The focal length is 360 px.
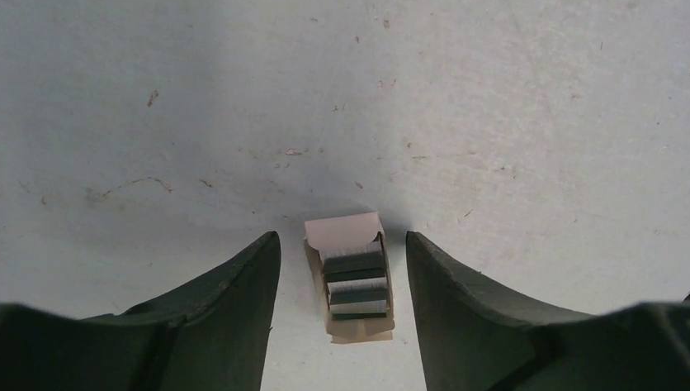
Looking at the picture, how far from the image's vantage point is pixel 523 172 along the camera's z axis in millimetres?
137

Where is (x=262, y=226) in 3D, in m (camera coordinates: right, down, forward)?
(-0.036, 0.013, 0.155)

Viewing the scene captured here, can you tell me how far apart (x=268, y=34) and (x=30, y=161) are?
116mm

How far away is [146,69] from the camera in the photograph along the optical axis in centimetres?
12.7

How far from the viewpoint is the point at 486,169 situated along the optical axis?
13.7 centimetres

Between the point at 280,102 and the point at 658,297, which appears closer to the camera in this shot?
the point at 280,102

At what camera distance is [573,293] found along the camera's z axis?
16.3 cm

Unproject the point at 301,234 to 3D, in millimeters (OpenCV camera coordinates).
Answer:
(-19, 17, 155)

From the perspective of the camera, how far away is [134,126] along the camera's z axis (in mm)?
137

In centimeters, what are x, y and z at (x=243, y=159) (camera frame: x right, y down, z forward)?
(-4.0, -1.4, 14.1)

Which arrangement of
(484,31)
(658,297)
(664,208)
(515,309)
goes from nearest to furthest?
(515,309), (484,31), (664,208), (658,297)

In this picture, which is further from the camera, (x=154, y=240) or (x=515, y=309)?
(x=154, y=240)

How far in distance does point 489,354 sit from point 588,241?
11.6cm

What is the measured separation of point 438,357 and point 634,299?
0.12m

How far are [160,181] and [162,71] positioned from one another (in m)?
0.04

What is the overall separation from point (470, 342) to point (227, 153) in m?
0.11

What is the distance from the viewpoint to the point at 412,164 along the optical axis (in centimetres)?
13.8

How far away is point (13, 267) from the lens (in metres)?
0.17

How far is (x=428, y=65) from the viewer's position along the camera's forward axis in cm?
12.1

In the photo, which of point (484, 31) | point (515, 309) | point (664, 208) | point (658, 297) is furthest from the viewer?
point (658, 297)

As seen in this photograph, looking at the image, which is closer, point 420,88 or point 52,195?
point 420,88

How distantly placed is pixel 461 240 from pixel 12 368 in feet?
0.47

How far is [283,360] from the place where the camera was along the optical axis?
194 mm
